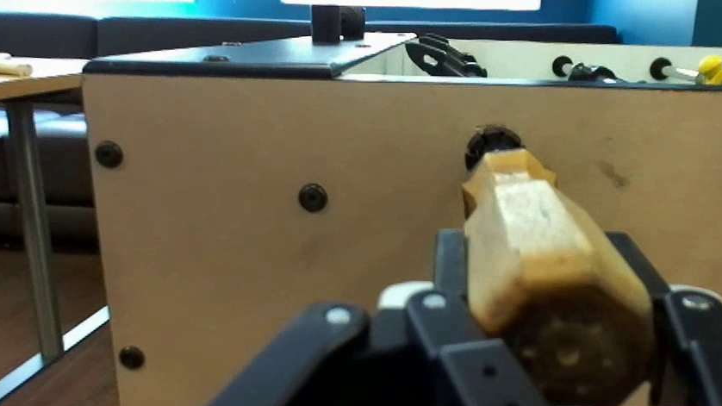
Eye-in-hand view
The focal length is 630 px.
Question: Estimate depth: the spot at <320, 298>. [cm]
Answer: 32.1 cm

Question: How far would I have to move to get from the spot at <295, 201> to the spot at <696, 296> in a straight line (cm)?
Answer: 21.1 cm

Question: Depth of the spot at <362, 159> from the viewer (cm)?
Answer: 29.9 cm

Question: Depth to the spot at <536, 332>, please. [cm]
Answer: 11.2 cm

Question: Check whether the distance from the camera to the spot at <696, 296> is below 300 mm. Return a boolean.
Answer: True

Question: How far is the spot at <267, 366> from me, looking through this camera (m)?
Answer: 0.106 m

